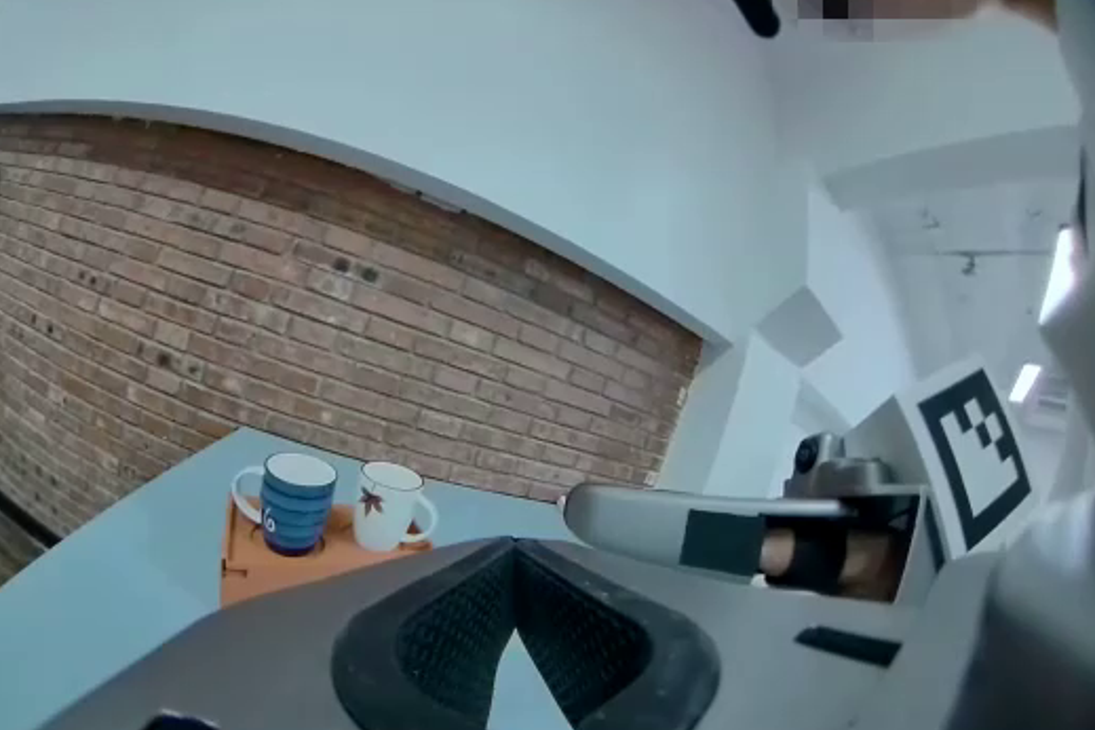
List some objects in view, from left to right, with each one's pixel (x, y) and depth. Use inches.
1. orange tray: [250, 568]; 9.0 in
2. blue striped mug: [298, 488]; 10.3 in
3. white mug: [389, 496]; 12.9 in

